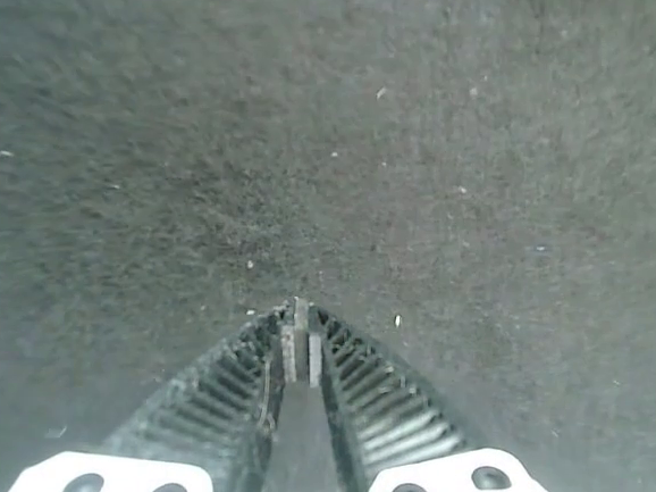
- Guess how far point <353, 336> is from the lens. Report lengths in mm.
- From where the picture was taken, point <353, 336> is about 112mm away.
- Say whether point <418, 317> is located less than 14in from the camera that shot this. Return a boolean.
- True
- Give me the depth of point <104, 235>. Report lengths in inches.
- Relative to the camera, point <104, 235> sits at a depth of 5.0in.
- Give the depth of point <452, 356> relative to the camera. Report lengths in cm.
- Point <452, 356> is at a depth of 15.1cm.
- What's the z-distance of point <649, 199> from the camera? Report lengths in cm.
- Point <649, 199> lies at roughly 15.1cm from the camera.
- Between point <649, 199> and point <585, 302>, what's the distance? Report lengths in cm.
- The distance from point <649, 199> to point <585, 302> is 3.5cm.
